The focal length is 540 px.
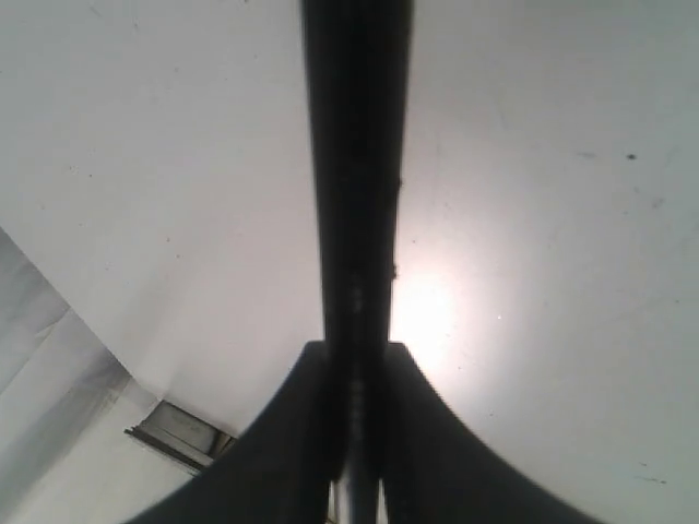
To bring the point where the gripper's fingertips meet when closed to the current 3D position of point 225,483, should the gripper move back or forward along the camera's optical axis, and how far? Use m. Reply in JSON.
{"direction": "back", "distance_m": 0.054}

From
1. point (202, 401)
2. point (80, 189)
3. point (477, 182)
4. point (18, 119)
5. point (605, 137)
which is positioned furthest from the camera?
point (202, 401)

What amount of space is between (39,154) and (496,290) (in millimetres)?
234

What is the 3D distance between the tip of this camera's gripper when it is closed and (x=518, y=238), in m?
0.068

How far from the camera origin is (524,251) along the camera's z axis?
0.522 feet

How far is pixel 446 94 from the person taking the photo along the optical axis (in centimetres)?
12.9

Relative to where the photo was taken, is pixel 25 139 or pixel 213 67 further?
pixel 25 139

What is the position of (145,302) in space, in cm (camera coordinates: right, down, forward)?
(-15.4, 5.0, 41.2)

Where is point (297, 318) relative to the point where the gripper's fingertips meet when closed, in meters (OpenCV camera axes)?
(-0.029, 0.011, 0.167)

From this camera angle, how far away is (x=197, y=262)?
29.2 cm

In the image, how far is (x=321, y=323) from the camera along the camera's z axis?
10.91 inches

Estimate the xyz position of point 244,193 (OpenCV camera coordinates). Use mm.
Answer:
(-40, -17, 209)

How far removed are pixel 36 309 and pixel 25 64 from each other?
1.614ft

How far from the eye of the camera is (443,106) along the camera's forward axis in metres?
0.132

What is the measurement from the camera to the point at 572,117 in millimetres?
118

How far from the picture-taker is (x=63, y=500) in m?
0.896

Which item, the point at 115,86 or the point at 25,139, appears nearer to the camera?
the point at 115,86

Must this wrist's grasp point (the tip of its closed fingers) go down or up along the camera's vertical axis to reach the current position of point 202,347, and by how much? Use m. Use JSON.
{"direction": "down", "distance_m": 0.058}

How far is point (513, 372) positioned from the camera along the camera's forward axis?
0.221m

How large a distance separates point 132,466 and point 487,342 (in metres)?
1.084

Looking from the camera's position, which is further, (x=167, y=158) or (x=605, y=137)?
(x=167, y=158)

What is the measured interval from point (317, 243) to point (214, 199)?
0.049m

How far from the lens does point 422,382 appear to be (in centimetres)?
9.5

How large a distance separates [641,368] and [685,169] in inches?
3.48

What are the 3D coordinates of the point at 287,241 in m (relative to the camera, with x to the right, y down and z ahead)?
(-0.025, 0.002, 0.223)

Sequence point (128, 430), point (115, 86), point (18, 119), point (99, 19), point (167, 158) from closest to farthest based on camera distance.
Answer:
1. point (99, 19)
2. point (115, 86)
3. point (167, 158)
4. point (18, 119)
5. point (128, 430)

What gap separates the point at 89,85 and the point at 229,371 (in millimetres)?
311
